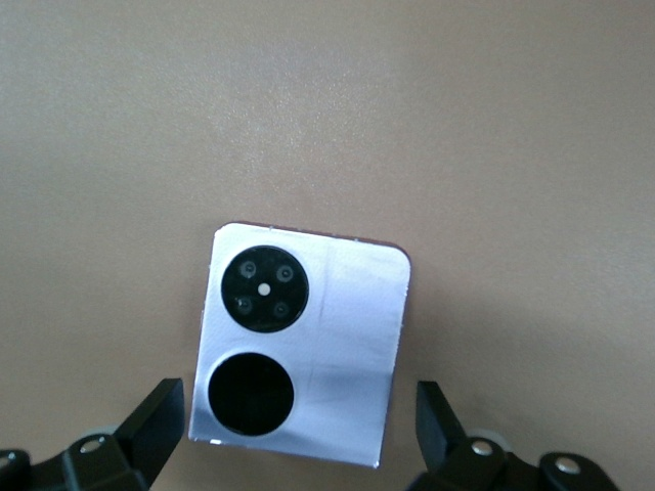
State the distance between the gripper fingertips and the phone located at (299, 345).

27 mm.

